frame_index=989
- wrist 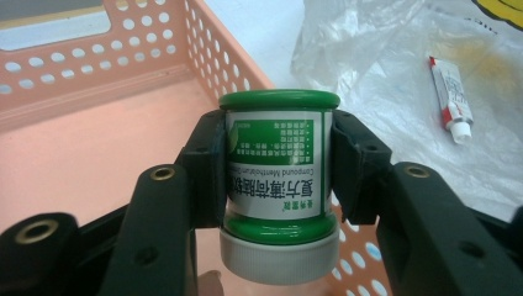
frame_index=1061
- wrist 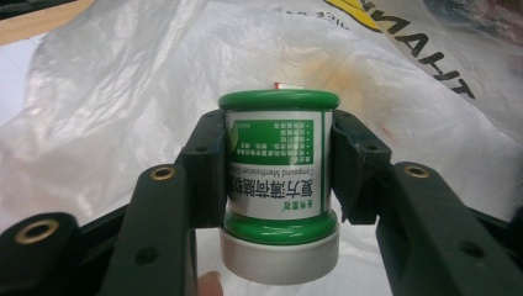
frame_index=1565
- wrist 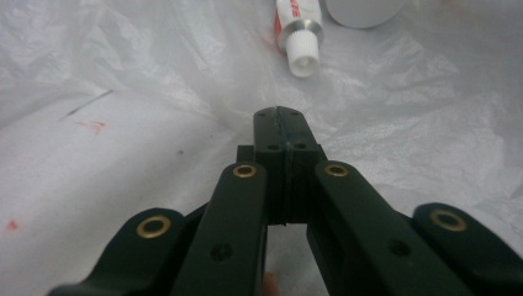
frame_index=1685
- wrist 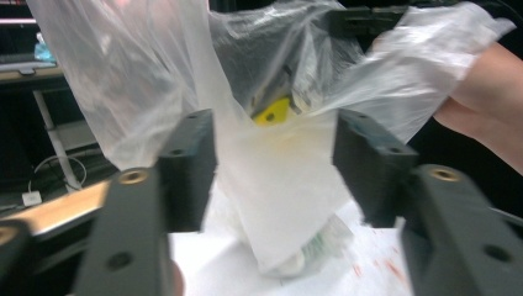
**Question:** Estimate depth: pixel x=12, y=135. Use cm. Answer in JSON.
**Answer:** {"result_cm": 131.3}

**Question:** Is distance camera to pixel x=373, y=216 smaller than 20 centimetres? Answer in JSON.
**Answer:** {"result": true}

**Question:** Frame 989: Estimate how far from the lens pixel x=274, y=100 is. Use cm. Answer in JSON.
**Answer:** {"result_cm": 8.4}

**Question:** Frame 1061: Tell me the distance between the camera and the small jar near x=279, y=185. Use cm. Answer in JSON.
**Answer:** {"result_cm": 8.7}

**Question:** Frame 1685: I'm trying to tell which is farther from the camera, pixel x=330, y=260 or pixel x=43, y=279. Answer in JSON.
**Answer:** {"result": "pixel x=330, y=260"}

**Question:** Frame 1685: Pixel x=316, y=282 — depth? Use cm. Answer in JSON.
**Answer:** {"result_cm": 30.4}

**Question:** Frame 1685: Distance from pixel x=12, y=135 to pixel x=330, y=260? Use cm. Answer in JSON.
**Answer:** {"result_cm": 166.0}

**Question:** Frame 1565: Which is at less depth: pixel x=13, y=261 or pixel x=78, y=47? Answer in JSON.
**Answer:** {"result": "pixel x=13, y=261"}

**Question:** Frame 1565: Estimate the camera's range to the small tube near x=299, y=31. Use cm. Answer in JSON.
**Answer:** {"result_cm": 12.3}

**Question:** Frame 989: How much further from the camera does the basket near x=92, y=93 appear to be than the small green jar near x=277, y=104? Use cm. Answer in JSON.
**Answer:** {"result_cm": 16.0}

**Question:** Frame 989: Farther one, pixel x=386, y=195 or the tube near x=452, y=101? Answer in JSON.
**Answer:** {"result": "tube near x=452, y=101"}

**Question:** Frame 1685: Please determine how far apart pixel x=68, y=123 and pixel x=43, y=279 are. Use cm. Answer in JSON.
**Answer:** {"result_cm": 169.3}

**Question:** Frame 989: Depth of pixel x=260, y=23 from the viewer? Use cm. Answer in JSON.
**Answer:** {"result_cm": 33.2}

